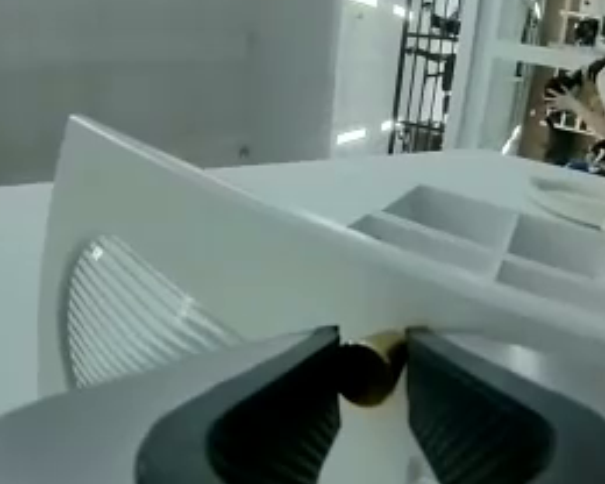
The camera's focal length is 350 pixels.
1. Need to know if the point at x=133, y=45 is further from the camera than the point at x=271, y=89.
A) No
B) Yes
A
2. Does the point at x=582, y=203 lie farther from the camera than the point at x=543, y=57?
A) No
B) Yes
A
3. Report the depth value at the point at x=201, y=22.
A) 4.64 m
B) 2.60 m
A
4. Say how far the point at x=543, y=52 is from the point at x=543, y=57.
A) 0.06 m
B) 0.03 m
A
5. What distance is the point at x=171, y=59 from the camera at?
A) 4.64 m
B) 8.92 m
A
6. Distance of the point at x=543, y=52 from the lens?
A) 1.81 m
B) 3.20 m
B
